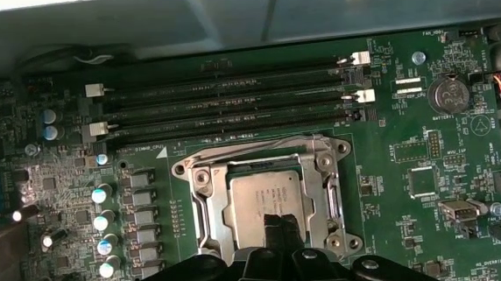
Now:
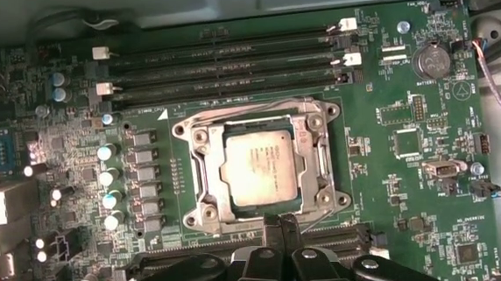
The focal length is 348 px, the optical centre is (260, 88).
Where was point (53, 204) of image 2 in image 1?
[44, 249]
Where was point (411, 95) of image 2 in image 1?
[426, 131]
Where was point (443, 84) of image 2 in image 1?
[461, 118]
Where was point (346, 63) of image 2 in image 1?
[358, 100]
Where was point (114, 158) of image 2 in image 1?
[109, 199]
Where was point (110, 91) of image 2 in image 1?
[105, 131]
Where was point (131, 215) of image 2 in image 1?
[128, 260]
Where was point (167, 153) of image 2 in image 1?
[167, 194]
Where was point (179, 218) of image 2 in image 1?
hidden
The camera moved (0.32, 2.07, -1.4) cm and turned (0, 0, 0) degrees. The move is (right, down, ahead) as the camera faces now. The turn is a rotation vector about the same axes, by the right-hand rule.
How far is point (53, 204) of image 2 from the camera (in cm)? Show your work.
Match in image 1: (44, 249)
Lens distortion: small
Without the rotation = (44, 249) rotated by (0, 0, 0) degrees = (44, 249)
Parallax in y = 249 − 204 = 45 px
Pixels from centre = 249 − 88 = 161 px
Depth = (focal length × move down − pixels from centre × move ahead) / parallax = (348 × 2.07 − 161 × (-1.4)) / 45 = (720.36 − (-225.4)) / 45 = 945.76 / 45 = 21.0 cm
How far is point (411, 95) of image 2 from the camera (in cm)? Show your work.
Match in image 1: (426, 131)
Lens distortion: small
Without the rotation = (426, 131) rotated by (0, 0, 0) degrees = (426, 131)
Parallax in y = 131 − 95 = 36 px
Pixels from centre = 131 − 88 = 43 px
Depth = (focal length × move down − pixels from centre × move ahead) / parallax = (348 × 2.07 − 43 × (-1.4)) / 36 = (720.36 − (-60.2)) / 36 = 780.56 / 36 = 21.7 cm
